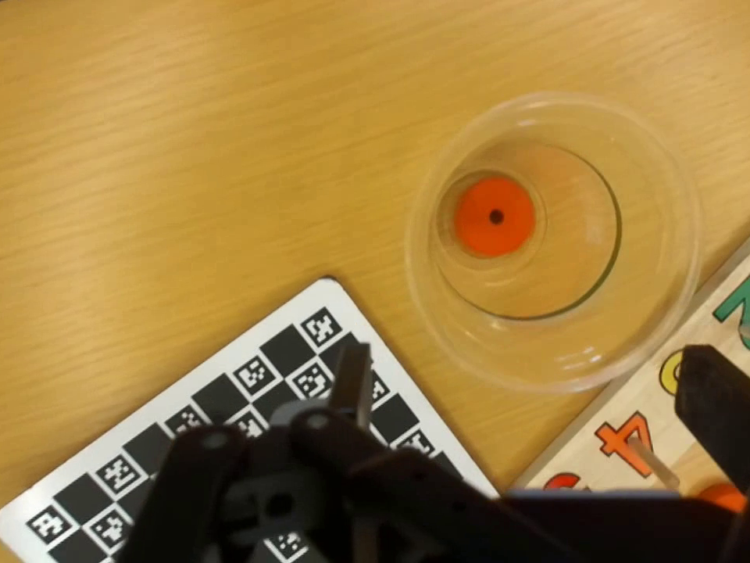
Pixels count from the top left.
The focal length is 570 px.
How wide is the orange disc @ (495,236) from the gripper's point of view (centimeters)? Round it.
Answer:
4 centimeters
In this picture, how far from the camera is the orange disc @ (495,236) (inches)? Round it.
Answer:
11 inches
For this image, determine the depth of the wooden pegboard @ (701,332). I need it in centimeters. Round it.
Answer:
29 centimeters
